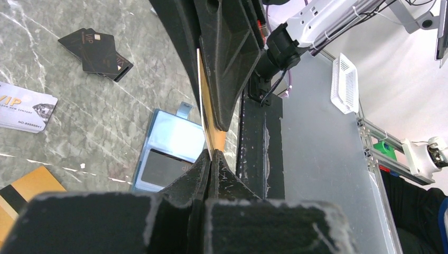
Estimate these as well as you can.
To reach the white VIP card seen at (27,106), the hand has to go left.
From the fingertips, the distance to the dark card seen at (98,53) comes to 34.9 centimetres.
To be level with the white VIP card seen at (27,106), the gripper must still advance 13.2 centimetres.
